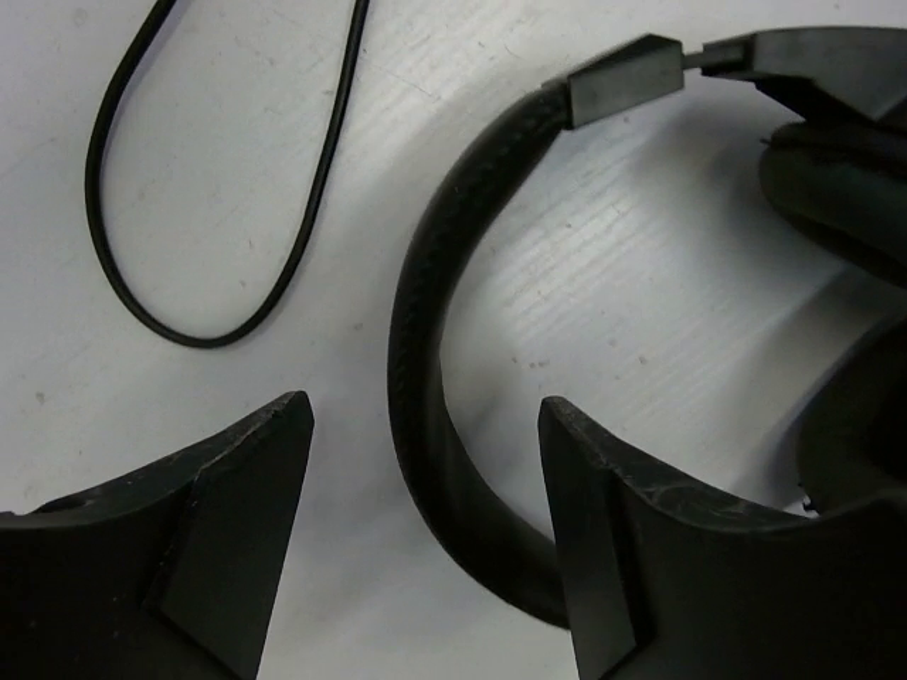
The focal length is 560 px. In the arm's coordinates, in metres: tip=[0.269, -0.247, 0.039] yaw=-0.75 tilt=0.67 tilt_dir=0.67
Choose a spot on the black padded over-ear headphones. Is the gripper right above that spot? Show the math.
Black padded over-ear headphones: pixel (832, 170)
Going straight down, the gripper lands at: (422, 407)
Gap right in the picture ≈ 0.086 m
Gap up in the picture ≈ 0.060 m
Picture right, in the arm's axes = (cos(yaw), sin(yaw)) = (cos(-0.75), sin(-0.75)) = (0.732, -0.682)
Picture up, in the arm's axes = (-sin(yaw), cos(yaw)) = (0.682, 0.732)
Move = gap right · picture right + gap up · picture up = 0.086 · (0.732, -0.682) + 0.060 · (0.682, 0.732) = (0.104, -0.015) m
New position = tip + move = (0.269, -0.247) + (0.104, -0.015) = (0.373, -0.262) m
Length of the move = √(0.104² + (-0.015)²) = 0.105 m
Lined up (within 0.02 m)? 0.105 ≥ 0.02, so no
